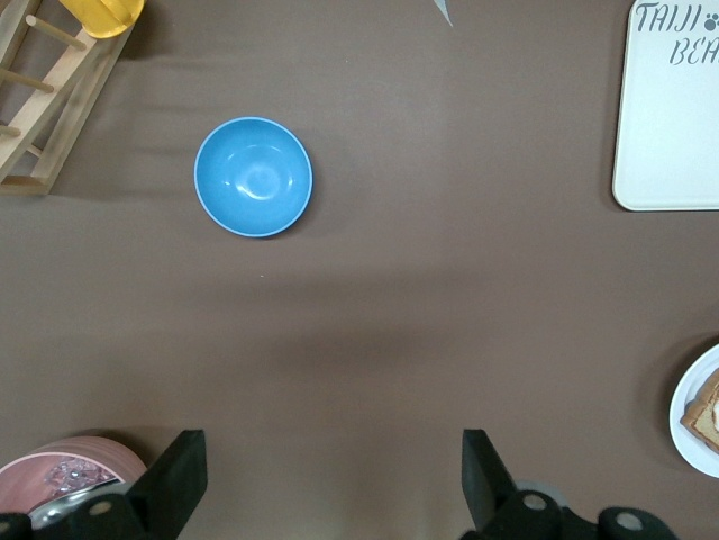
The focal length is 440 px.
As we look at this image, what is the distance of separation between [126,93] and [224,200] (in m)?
0.174

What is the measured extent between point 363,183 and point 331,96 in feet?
0.368

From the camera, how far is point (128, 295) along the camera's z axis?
57.0cm

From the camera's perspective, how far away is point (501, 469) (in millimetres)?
121

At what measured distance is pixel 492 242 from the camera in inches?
22.51

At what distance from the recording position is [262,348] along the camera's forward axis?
59.0 cm

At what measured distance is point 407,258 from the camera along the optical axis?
57.2cm

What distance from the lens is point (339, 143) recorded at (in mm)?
541

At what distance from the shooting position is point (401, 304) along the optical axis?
1.917ft

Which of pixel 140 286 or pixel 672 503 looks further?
pixel 672 503

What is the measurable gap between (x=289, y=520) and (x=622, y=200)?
0.649m

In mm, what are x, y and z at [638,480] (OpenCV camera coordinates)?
(416, 311, 651)

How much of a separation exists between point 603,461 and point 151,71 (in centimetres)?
81.5

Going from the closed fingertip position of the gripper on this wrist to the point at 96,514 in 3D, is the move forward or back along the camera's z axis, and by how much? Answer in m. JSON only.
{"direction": "back", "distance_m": 0.064}

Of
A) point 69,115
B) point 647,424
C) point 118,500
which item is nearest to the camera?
point 118,500

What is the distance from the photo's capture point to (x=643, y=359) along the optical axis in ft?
2.010

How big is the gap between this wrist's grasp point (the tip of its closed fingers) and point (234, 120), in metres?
0.417

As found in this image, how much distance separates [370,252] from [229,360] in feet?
0.791

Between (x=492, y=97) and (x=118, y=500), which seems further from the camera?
(x=492, y=97)

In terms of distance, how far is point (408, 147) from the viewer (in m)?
0.545

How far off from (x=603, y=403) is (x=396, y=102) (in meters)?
0.509

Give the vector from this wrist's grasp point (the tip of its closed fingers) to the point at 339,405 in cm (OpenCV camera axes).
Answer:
(-2.2, 12.0, 44.5)

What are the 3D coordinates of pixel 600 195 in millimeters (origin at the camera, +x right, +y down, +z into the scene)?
(310, -104, 564)

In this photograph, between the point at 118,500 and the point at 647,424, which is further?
the point at 647,424

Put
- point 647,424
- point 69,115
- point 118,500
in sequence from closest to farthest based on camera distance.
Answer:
point 118,500, point 69,115, point 647,424

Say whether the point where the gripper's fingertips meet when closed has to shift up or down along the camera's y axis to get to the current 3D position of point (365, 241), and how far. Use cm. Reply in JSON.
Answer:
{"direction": "up", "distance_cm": 10.6}

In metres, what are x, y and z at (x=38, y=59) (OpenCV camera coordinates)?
(-0.385, -0.256, 0.513)
